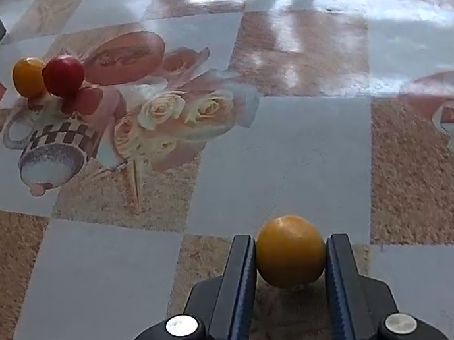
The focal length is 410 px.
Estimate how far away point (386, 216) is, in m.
0.137
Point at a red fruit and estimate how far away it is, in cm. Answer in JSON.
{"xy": [65, 73], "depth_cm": 18.5}
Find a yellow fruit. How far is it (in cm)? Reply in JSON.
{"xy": [288, 251], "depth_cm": 10.9}
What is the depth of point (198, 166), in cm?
15.9
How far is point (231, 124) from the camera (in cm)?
16.9
